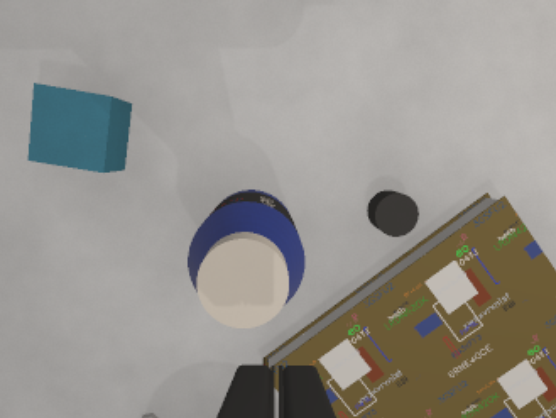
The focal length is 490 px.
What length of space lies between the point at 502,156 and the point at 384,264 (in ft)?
0.27

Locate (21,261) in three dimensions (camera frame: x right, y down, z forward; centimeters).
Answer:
(-13.5, 2.8, 25.4)

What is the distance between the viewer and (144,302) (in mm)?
259

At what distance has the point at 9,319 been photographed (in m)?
0.26

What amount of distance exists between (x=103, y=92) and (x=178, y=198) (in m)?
0.06

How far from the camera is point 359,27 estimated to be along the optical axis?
24.6 cm

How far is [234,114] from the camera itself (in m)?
0.25

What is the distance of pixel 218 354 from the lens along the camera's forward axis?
263 millimetres

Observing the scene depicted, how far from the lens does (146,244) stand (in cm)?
25.5

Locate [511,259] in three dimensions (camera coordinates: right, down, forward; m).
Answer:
(0.116, 0.025, 0.241)

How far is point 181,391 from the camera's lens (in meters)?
0.27

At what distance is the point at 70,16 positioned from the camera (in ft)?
0.79

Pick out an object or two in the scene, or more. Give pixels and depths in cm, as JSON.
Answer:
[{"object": "block", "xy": [78, 129], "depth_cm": 21.5}, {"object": "bottle", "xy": [245, 261], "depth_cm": 15.5}, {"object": "cap", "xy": [392, 214], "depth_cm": 23.7}, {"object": "book", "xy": [494, 407], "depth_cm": 25.0}]
